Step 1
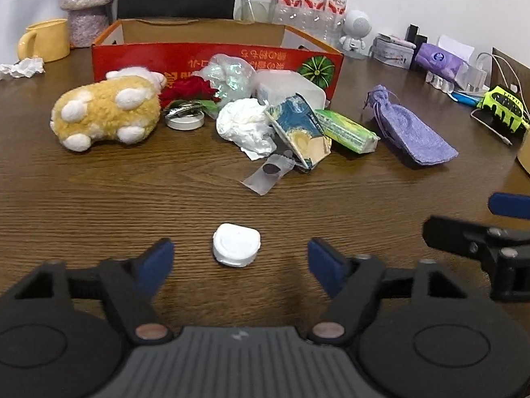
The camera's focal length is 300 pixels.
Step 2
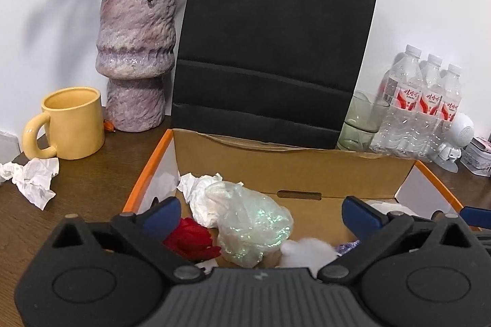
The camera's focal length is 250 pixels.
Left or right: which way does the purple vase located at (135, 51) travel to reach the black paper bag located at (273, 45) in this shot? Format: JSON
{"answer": "right"}
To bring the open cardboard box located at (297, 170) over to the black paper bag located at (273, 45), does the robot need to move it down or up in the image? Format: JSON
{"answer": "up"}
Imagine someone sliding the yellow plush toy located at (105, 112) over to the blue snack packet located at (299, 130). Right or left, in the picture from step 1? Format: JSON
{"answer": "right"}
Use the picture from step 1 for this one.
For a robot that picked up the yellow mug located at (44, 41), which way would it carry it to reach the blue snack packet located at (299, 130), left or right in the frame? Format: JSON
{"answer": "right"}
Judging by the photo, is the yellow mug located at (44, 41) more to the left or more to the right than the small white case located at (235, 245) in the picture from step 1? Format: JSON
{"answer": "left"}
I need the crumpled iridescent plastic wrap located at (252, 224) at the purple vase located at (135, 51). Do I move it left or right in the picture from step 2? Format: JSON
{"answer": "left"}
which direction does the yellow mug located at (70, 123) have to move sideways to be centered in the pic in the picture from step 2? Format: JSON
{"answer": "right"}
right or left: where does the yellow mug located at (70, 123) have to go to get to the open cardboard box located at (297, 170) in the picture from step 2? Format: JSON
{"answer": "right"}
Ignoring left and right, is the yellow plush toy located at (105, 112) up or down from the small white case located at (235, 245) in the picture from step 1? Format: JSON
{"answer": "up"}
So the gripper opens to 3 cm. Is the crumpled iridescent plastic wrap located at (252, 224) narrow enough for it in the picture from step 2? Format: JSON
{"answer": false}
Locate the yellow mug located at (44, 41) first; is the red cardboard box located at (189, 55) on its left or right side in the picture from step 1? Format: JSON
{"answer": "right"}
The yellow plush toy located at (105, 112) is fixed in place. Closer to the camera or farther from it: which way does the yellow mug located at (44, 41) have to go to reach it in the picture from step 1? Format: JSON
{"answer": "closer"}
